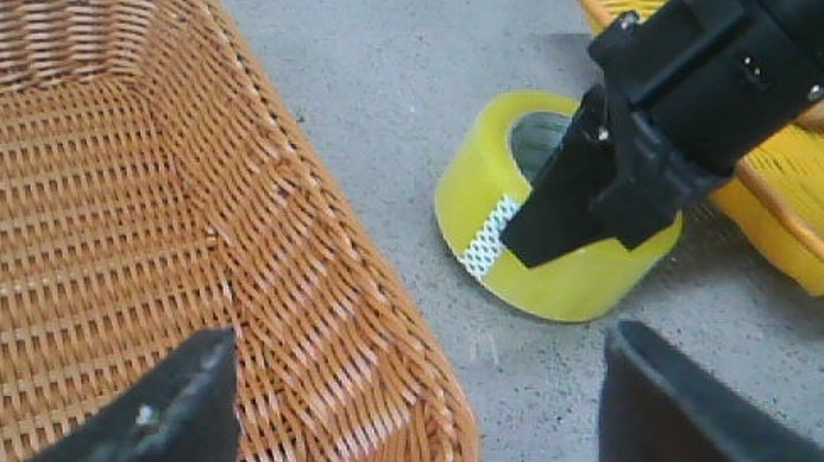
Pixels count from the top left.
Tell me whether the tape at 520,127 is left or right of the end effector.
Right, I think.
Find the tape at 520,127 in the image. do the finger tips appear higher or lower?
The finger tips are lower in the image.
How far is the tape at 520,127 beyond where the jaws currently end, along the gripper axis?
Looks like 28.2 centimetres.
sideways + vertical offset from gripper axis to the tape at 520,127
Move 5.3 centimetres right and 4.1 centimetres down.
